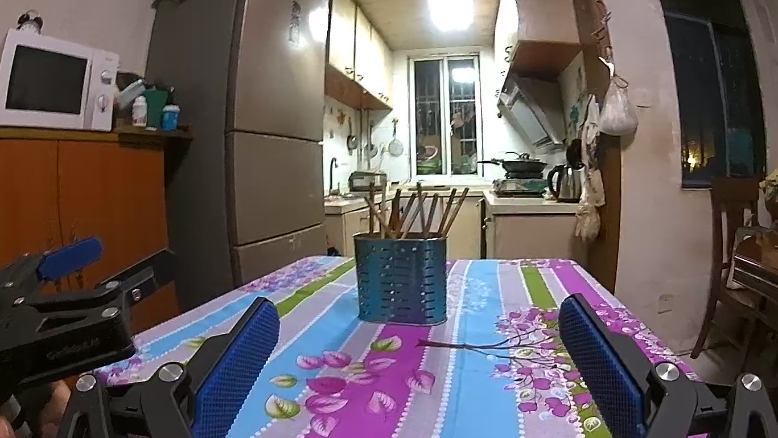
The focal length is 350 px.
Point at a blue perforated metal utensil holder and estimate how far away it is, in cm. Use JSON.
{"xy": [400, 274], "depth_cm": 52.6}
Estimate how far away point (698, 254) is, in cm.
131.9
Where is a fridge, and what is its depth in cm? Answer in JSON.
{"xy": [239, 50], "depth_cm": 91.8}
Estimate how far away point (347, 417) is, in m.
0.292
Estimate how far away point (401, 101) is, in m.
3.712
